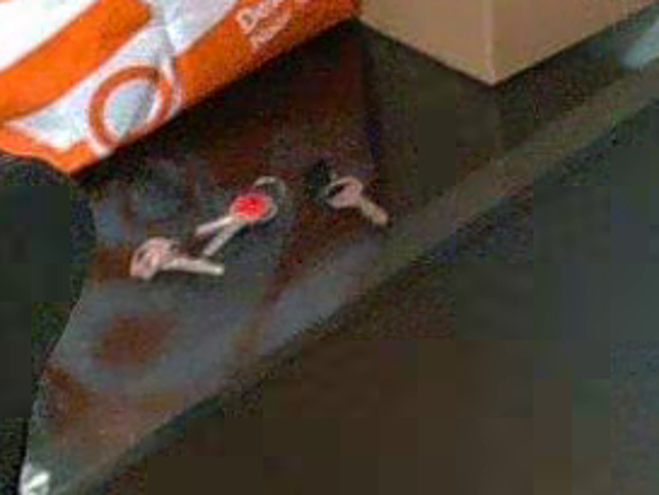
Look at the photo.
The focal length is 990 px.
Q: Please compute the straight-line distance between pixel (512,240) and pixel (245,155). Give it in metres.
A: 0.166 m
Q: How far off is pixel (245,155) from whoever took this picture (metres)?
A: 0.591 m
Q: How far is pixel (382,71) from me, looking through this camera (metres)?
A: 0.640 m
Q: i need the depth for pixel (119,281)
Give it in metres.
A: 0.526 m
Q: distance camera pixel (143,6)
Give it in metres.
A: 0.559 m
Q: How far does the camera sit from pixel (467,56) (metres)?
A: 0.614 m
